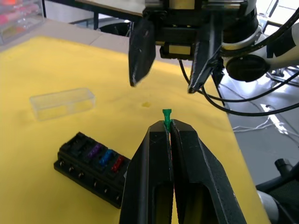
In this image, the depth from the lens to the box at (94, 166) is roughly 7.5 inches.
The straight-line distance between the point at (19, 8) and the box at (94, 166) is 22.4 inches.
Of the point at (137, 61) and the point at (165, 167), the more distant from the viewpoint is the point at (137, 61).
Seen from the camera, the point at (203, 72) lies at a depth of 4.6 inches.
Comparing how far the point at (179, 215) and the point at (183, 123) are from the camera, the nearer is the point at (179, 215).
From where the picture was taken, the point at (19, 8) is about 20.3 inches away.
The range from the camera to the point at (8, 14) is 18.7 inches.
